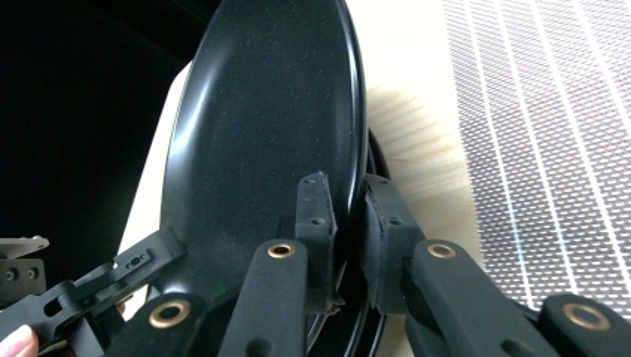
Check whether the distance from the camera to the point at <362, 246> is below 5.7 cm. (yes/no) No.
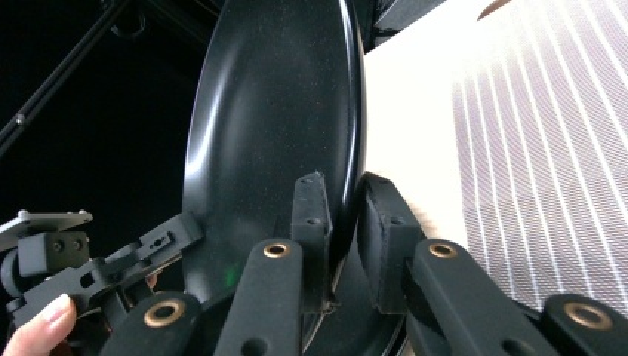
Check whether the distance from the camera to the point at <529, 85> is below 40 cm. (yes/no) Yes.
